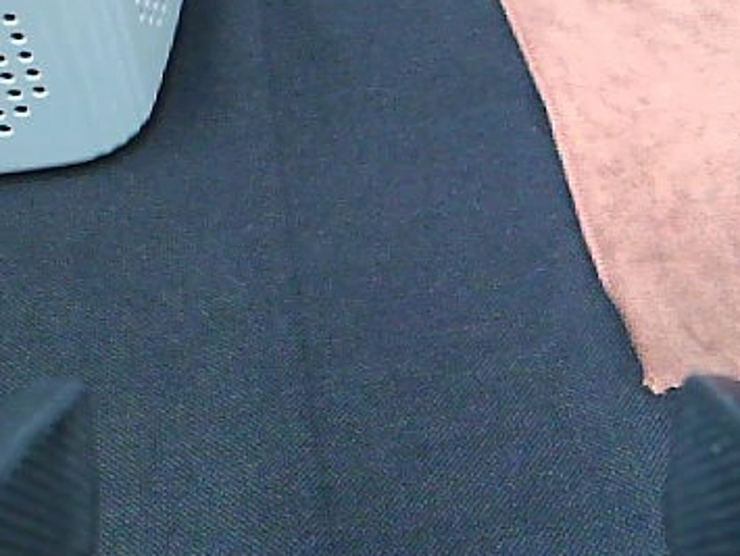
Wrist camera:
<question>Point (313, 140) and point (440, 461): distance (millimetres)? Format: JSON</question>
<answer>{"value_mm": 165}</answer>
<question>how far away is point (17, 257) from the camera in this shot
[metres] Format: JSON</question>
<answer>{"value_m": 0.435}</answer>
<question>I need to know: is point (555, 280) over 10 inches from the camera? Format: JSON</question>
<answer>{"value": true}</answer>
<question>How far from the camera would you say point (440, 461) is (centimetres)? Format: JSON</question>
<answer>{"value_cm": 37.9}</answer>
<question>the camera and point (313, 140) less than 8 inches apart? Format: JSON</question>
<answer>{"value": false}</answer>
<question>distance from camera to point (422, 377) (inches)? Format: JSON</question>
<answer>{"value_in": 15.7}</answer>
